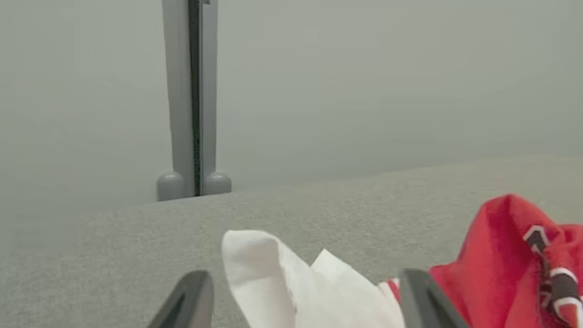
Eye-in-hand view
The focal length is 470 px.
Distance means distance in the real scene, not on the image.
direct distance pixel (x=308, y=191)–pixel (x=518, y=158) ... 30 centimeters
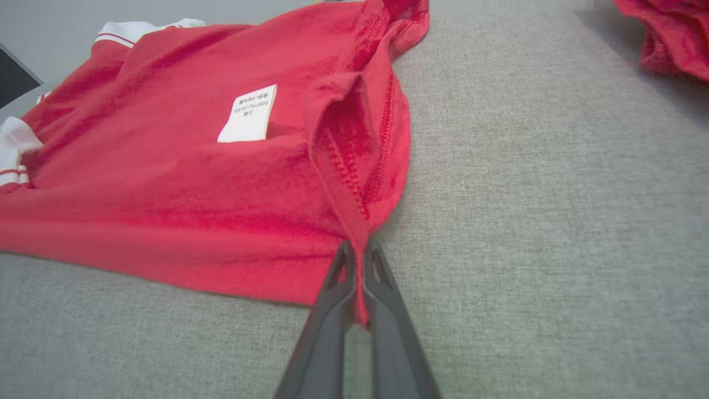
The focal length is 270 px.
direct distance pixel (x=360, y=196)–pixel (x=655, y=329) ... 11 centimeters
